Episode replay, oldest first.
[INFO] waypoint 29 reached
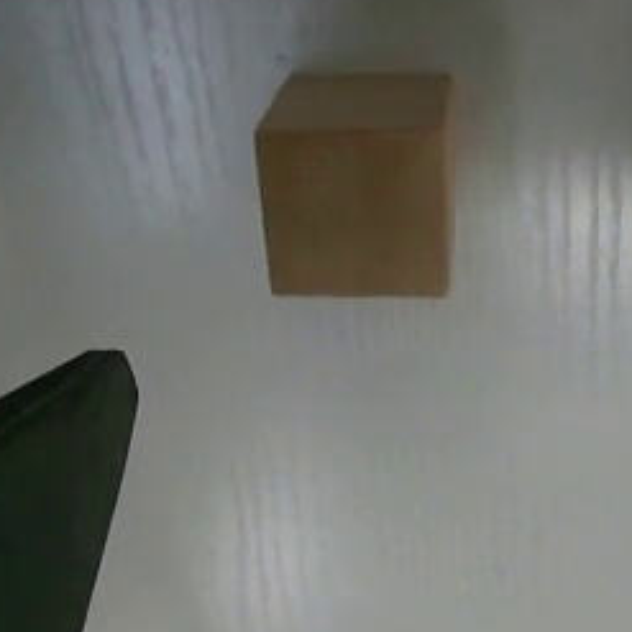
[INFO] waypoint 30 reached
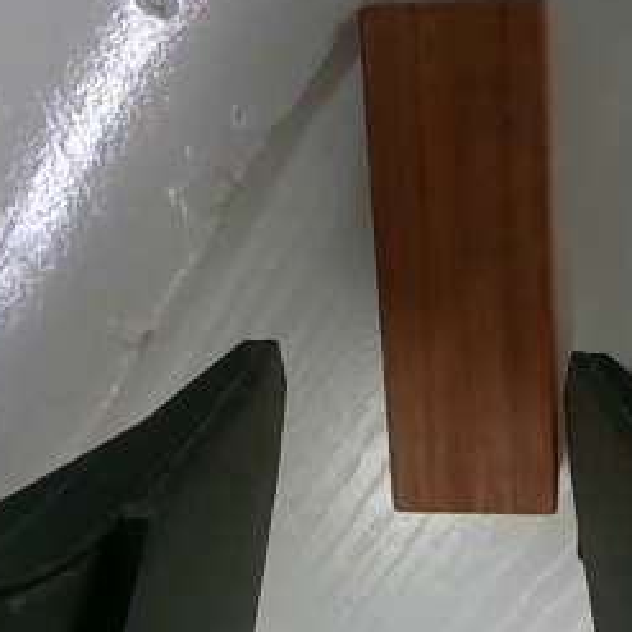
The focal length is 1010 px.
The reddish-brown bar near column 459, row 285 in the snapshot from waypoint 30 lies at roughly 167 millimetres from the camera.
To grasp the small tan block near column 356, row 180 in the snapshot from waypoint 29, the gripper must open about 30 millimetres.
